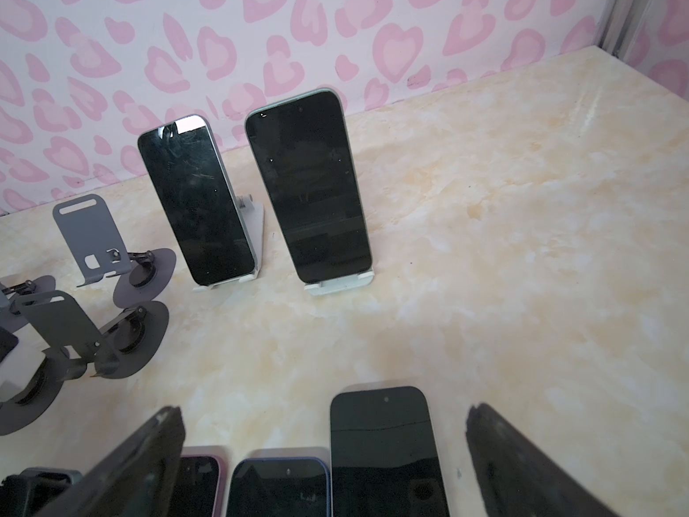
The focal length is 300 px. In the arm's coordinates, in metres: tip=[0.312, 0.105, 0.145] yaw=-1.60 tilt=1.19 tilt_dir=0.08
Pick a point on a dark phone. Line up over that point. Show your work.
Dark phone: pixel (385, 460)
Going straight down, the gripper lands at: (379, 476)
Error right in the image ≈ 0.005 m
Error up in the image ≈ 0.007 m
Image right, in the arm's axes = (cos(yaw), sin(yaw)) = (cos(-1.60), sin(-1.60)) = (-0.029, -1.000)
Image up, in the arm's axes = (-sin(yaw), cos(yaw)) = (1.000, -0.029)
Move = error right · image right + error up · image up = 0.005 · (-0.029, -1.000) + 0.007 · (1.000, -0.029) = (0.007, -0.005) m
New position = tip + move = (0.312, 0.105) + (0.007, -0.005) = (0.319, 0.100) m
Length of the move = √(0.007² + (-0.005)²) = 0.009 m
Lined up before moving (within 0.02 m)? 0.009 < 0.02, so yes
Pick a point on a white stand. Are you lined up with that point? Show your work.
White stand: pixel (349, 282)
Going straight down, the gripper lands at: (379, 476)
Error right in the image ≈ -0.010 m
Error up in the image ≈ 0.140 m
Image right, in the arm's axes = (cos(yaw), sin(yaw)) = (cos(-1.60), sin(-1.60)) = (-0.029, -1.000)
Image up, in the arm's axes = (-sin(yaw), cos(yaw)) = (1.000, -0.029)
Move = error right · image right + error up · image up = -0.010 · (-0.029, -1.000) + 0.140 · (1.000, -0.029) = (0.140, 0.006) m
New position = tip + move = (0.312, 0.105) + (0.140, 0.006) = (0.452, 0.111) m
Length of the move = √(0.140² + 0.006²) = 0.140 m
Lined up (within 0.02 m)? 0.140 ≥ 0.02, so no
